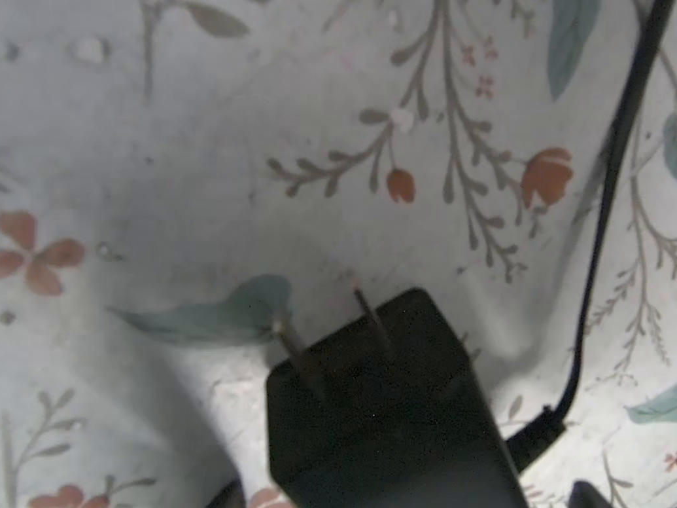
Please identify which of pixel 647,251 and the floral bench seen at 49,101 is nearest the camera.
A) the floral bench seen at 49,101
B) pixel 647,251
A
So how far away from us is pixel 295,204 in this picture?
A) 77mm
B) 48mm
A
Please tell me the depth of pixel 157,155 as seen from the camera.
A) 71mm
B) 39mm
A
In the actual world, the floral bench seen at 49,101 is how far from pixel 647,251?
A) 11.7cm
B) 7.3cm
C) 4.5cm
A
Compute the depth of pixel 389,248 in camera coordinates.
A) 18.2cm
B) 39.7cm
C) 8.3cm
C
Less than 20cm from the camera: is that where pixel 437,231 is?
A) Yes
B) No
A
